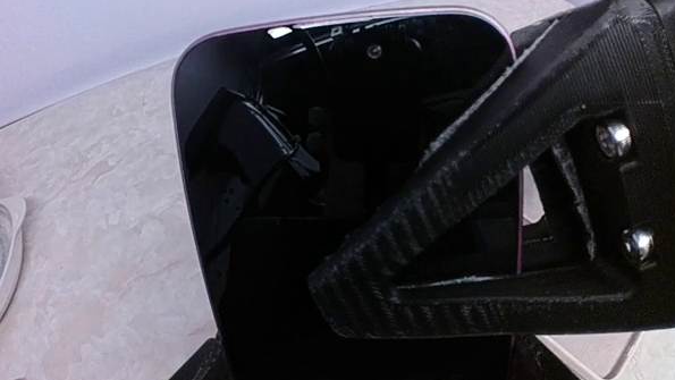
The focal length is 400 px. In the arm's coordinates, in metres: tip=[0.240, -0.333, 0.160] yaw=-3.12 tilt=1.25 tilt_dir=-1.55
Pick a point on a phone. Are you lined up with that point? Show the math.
Phone: pixel (342, 174)
Where the gripper would land if lowered vertically: (369, 360)
Gap right in the picture ≈ -0.005 m
Gap up in the picture ≈ 0.022 m
Picture right, in the arm's axes = (cos(yaw), sin(yaw)) = (cos(-3.12), sin(-3.12)) = (-1.000, -0.022)
Picture up, in the arm's axes = (-sin(yaw), cos(yaw)) = (0.022, -1.000)
Move = gap right × picture right + gap up × picture up = -0.005 × (-1.000, -0.022) + 0.022 × (0.022, -1.000) = (0.005, -0.022) m
Target = tip + move = (0.240, -0.333) + (0.005, -0.022) = (0.245, -0.355) m
Length of the move = √(0.005² + (-0.022)²) = 0.023 m
Lined up (within 0.02 m)? 0.023 ≥ 0.02, so no
